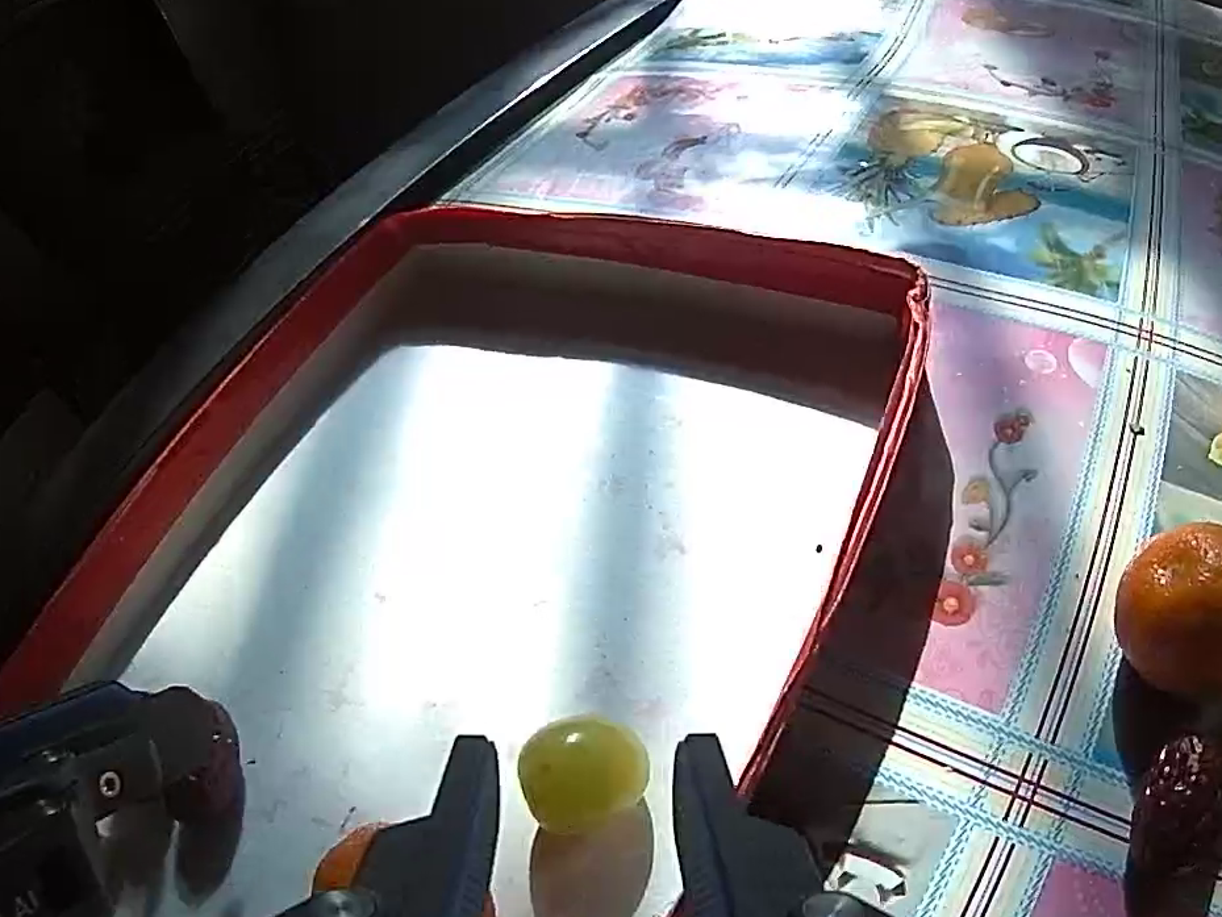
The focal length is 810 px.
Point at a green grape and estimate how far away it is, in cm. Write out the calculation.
Position in the image: (582, 775)
Opposite edges: (526, 802), (638, 738)
Size in the image = sqrt((638 - 526)^2 + (802 - 738)^2) = 129 px
True size: about 2.5 cm
Depth = focal length * true size / size in the image = 810 * 2.5 / 129 = 15.7 cm
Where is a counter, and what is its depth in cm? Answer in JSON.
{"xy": [1024, 400], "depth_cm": 19.9}
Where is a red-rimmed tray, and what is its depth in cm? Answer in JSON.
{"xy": [853, 528], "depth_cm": 15.5}
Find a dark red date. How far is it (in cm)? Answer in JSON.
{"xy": [208, 762], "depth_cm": 17.1}
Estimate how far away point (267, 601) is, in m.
0.226
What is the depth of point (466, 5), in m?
1.339
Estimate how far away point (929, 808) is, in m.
0.149
